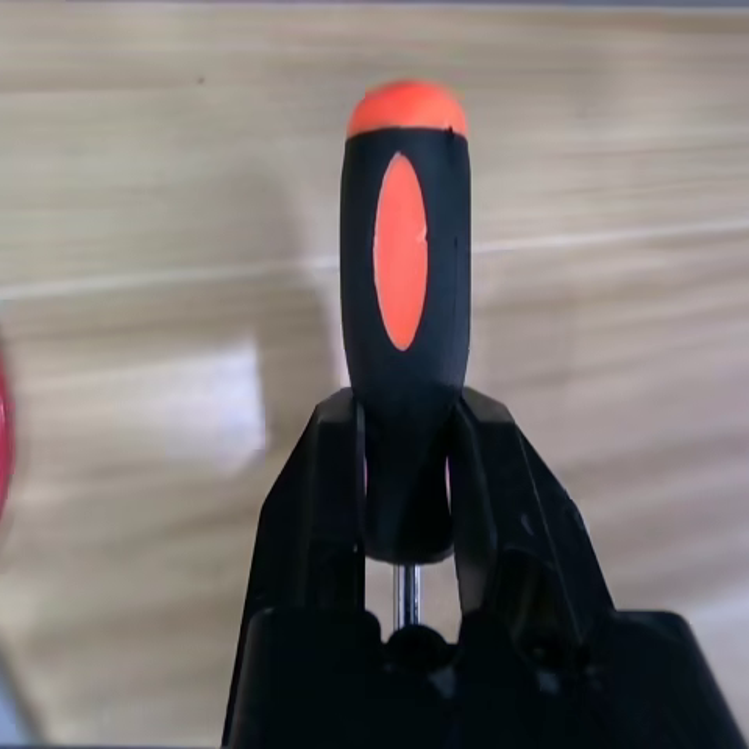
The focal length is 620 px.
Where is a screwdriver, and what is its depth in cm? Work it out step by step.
Location: (406, 312)
Edge pixels: (347, 354), (467, 354)
Span in the image = 467 − 347 = 120 px
True span ≈ 2.3 cm
Distance from the camera = focal length × true span ÷ span in the image = 620 × 2.3 ÷ 120 = 11.9 cm
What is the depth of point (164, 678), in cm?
17.2
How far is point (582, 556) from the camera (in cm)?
8.2
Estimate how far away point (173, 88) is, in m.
0.206
